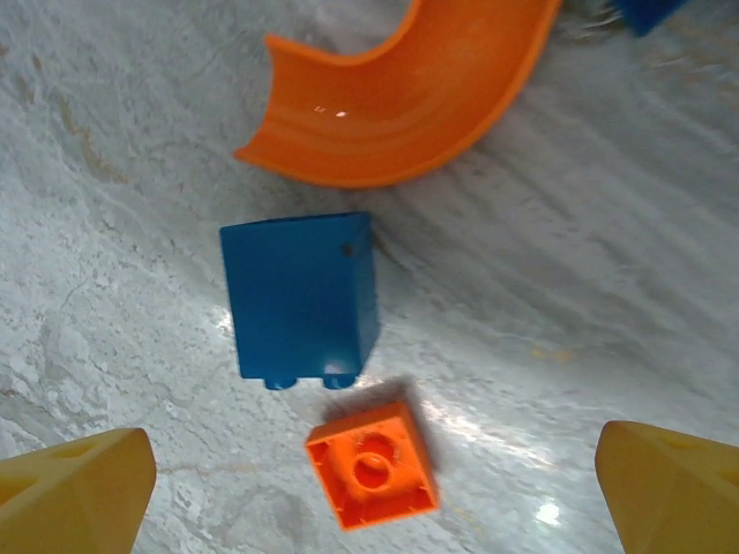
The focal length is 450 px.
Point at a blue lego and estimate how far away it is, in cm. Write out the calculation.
Location: (298, 271)
Endpoints: (295, 218), (308, 376)
Apparent size = sqrt((308 - 295)^2 + (376 - 218)^2) = 159 px
Actual size: about 3.8 cm
Distance from the camera = focal length * actual size / apparent size = 450 * 3.8 / 159 = 10.8 cm
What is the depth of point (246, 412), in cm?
15.1
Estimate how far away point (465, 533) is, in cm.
14.6
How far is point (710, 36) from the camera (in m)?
0.110
